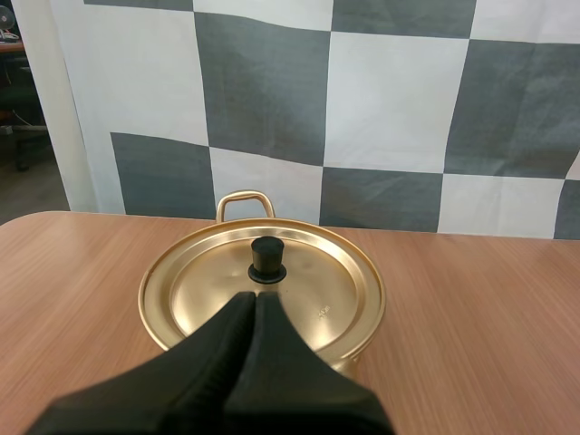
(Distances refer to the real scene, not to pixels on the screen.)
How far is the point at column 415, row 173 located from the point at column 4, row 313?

approximately 45.7 cm

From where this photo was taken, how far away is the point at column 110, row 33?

approximately 43.4 cm

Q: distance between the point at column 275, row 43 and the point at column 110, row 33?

approximately 21.1 cm

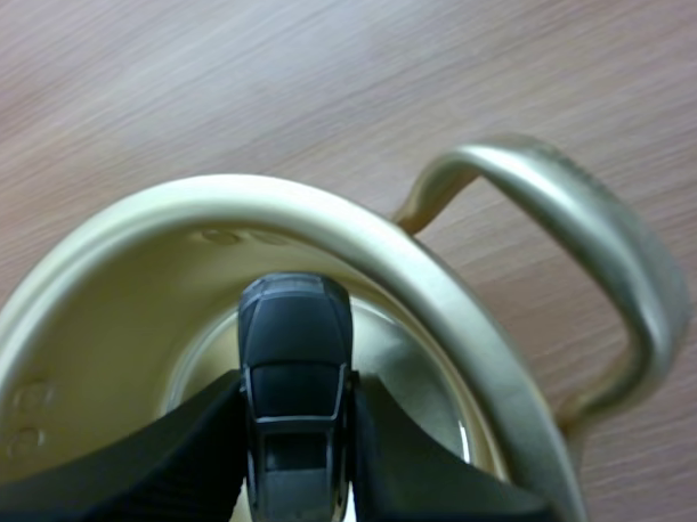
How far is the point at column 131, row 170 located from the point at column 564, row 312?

approximately 19.3 cm

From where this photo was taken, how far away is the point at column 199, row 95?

approximately 20.1 cm

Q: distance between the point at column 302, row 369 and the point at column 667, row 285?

approximately 11.2 cm

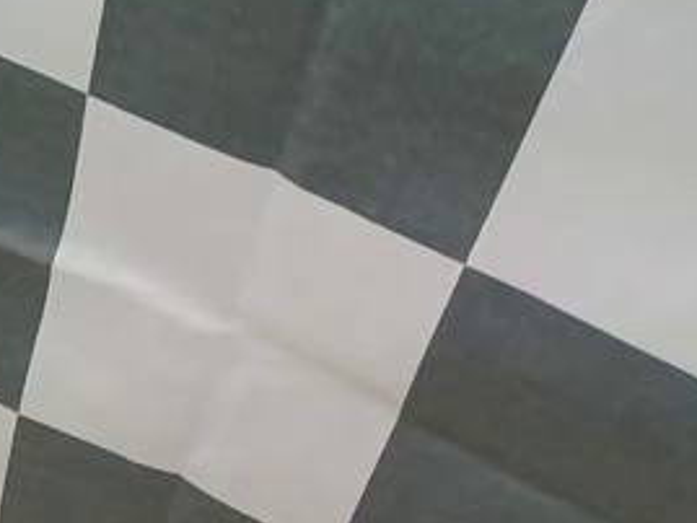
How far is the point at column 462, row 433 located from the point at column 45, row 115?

approximately 20.4 cm

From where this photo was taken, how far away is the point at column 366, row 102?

approximately 35.0 cm

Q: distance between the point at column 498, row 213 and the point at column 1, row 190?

approximately 20.1 cm

